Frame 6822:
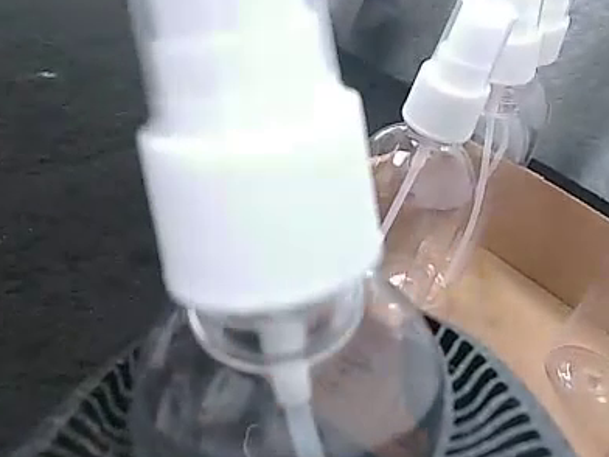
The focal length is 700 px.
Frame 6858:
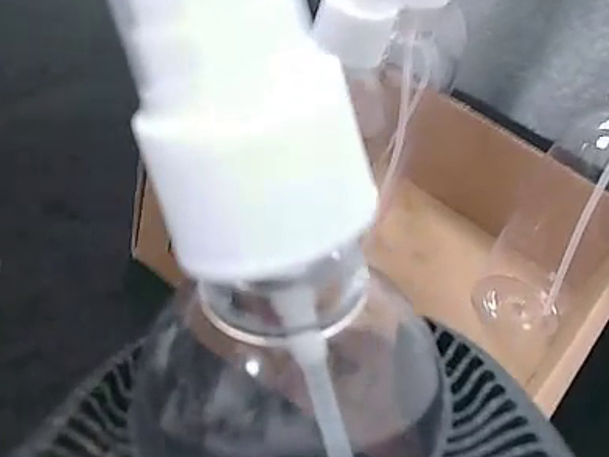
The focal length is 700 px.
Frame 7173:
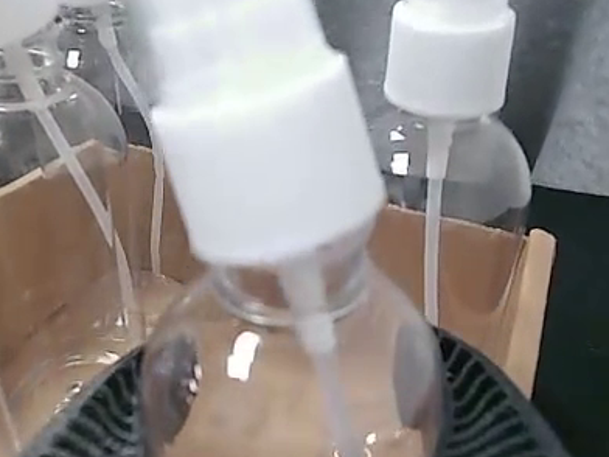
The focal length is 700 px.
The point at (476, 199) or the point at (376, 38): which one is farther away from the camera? The point at (376, 38)
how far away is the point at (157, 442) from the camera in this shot 10.1cm
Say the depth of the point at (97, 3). 16.3cm
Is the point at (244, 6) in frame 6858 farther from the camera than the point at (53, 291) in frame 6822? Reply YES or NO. NO
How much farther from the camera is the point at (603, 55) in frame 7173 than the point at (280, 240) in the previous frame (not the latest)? 24.9cm
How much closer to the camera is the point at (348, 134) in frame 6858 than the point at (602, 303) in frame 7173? 15.3cm
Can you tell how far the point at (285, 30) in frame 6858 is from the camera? 8.0cm
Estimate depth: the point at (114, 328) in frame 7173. 20.7cm
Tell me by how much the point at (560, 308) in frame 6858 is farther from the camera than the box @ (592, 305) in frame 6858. 5.0cm
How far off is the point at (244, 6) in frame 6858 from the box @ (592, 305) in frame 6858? 18.7cm
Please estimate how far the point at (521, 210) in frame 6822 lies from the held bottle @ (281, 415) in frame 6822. 25.6cm
